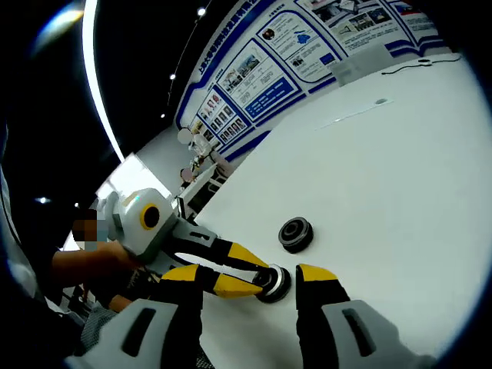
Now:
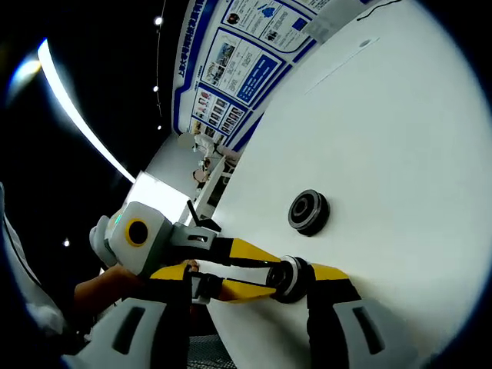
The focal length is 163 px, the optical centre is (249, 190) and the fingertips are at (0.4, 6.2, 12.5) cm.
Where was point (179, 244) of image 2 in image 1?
[181, 237]
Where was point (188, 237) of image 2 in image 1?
[190, 233]
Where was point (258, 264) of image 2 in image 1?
[248, 267]
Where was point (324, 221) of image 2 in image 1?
[308, 243]
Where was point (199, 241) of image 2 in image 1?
[200, 238]
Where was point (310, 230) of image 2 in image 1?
[295, 248]
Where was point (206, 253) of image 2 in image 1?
[205, 250]
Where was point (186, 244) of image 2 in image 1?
[188, 238]
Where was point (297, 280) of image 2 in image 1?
[280, 284]
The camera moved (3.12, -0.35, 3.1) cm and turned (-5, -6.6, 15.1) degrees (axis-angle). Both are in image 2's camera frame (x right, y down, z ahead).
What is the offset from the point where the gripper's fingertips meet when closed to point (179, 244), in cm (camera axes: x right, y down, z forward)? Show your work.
In image 1: (181, 237)
Lens distortion: too large to triangulate
Estimated depth ≈ 15.5 cm
Right of the camera ≈ -7.4 cm
Down from the camera ≈ 5.7 cm
From the fingertips = (right, down, depth) - fingertips = (-7.4, 5.7, 15.5) - (0.4, 6.2, 12.5) = (-7.8, -0.5, 3.0) cm
If I closed now, would that point be between the fingertips? no
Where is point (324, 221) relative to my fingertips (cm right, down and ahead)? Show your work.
In image 1: (308, 243)
Lens distortion: too large to triangulate
Estimated depth ≈ 13.4 cm
Right of the camera ≈ 6.8 cm
Down from the camera ≈ 2.8 cm
From the fingertips = (right, down, depth) - fingertips = (6.8, 2.8, 13.4) - (0.4, 6.2, 12.5) = (6.4, -3.4, 0.9) cm
If I closed now, would that point be between the fingertips? no
